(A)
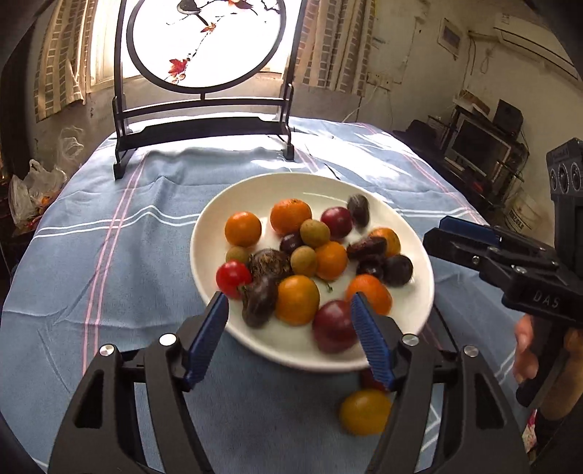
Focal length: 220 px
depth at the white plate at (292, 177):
302 mm
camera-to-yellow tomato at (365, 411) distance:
111 mm
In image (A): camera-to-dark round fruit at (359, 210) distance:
259 mm
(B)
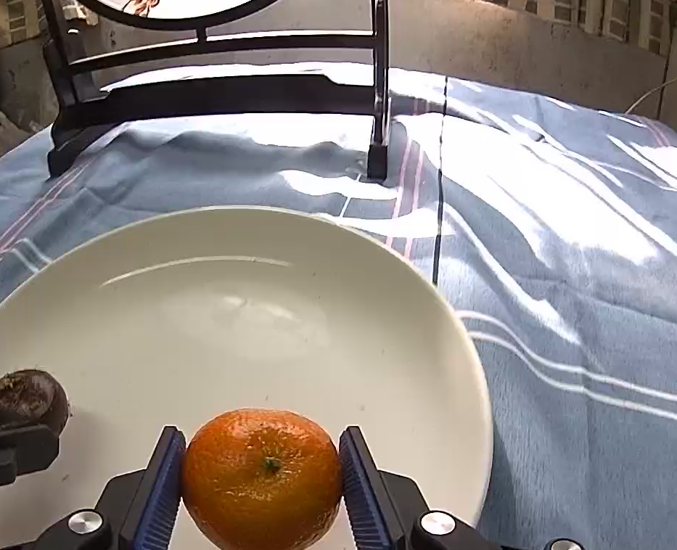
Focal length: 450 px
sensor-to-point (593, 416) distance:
196 mm
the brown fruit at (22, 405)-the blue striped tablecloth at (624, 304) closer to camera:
the brown fruit
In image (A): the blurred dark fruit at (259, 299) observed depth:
157 mm
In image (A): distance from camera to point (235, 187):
262 mm
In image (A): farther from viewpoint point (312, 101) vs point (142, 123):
point (312, 101)
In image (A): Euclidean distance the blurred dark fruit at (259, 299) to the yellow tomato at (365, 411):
112 mm
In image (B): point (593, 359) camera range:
224 mm
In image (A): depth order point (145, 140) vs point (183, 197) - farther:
point (145, 140)
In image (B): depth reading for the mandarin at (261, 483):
97 mm
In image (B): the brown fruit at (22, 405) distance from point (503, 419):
202 mm
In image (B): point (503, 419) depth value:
181 mm
